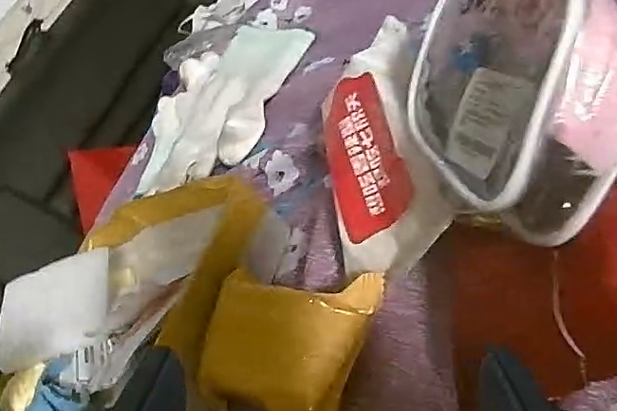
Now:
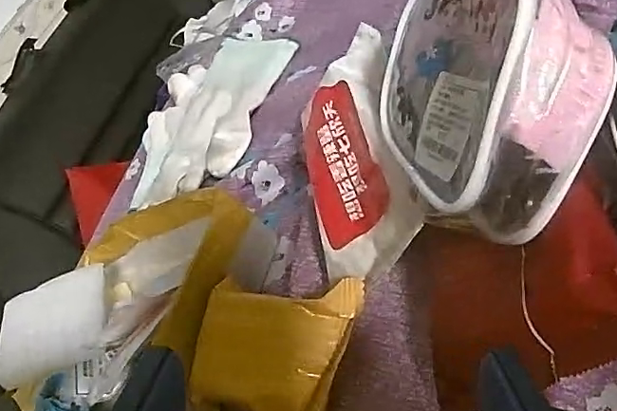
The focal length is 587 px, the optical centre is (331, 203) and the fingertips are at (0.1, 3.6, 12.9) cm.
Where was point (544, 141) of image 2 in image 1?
[587, 142]
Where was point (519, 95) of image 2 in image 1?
[566, 95]
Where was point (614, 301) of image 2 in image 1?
out of view
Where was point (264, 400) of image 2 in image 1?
[275, 394]
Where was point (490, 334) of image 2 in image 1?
[516, 336]
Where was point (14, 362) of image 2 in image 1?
[13, 345]
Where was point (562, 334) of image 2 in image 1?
[595, 339]
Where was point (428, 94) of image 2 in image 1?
[462, 89]
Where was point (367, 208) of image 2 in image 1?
[389, 203]
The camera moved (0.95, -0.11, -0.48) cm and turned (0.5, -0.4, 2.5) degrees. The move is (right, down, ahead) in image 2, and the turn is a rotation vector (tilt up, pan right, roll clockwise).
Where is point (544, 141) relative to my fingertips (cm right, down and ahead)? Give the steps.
Match in image 1: (587, 142)
Lens distortion: too large to triangulate
Depth ≈ 13.2 cm
Right of the camera ≈ 5.0 cm
Down from the camera ≈ -1.5 cm
From the fingertips = (right, down, depth) − fingertips = (5.0, -1.5, 13.2) − (0.1, 3.6, 12.9) = (4.9, -5.1, 0.3) cm
Between the fingers? no
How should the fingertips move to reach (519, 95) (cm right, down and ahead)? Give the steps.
Match in image 1: (566, 95)
Lens distortion: too large to triangulate
Depth ≈ 12.9 cm
Right of the camera ≈ 4.3 cm
Down from the camera ≈ -2.5 cm
From the fingertips = (right, down, depth) − fingertips = (4.3, -2.5, 12.9) − (0.1, 3.6, 12.9) = (4.2, -6.1, 0.0) cm
Between the fingers? no
